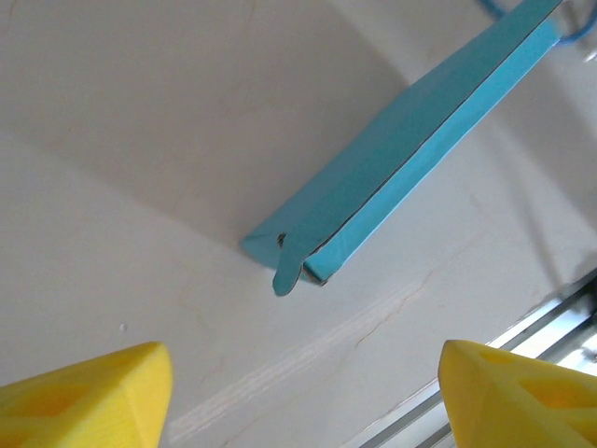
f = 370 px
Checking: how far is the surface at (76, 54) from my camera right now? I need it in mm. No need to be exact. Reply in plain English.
I'd estimate 255 mm.
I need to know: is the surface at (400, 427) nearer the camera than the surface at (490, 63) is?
Nope.
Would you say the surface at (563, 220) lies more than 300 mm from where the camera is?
Yep.
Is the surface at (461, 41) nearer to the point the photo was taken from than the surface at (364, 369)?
Nope.
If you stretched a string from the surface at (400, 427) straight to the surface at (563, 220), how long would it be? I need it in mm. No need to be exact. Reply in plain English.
Around 258 mm, point to point.
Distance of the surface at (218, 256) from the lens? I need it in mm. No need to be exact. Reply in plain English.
About 273 mm.
